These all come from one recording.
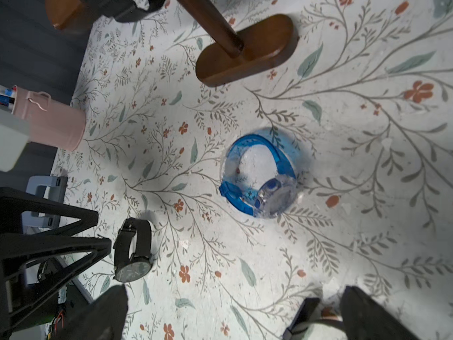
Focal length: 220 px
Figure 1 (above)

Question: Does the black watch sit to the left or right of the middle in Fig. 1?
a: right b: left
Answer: b

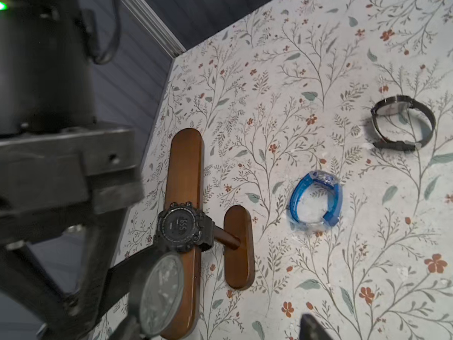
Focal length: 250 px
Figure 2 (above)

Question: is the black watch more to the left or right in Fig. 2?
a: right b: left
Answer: a

